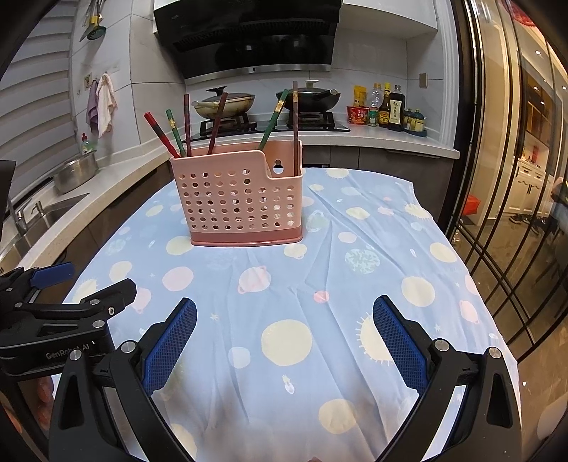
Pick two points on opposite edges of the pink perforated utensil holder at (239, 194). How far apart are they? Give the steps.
Actual span ≈ 15.9 cm
Edge pixels: (234, 143), (242, 246)
Span in the image = √((242 - 234)² + (246 - 143)²) = 103 px
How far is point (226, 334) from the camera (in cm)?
21.3
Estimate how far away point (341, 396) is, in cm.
15.6
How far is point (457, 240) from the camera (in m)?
0.920
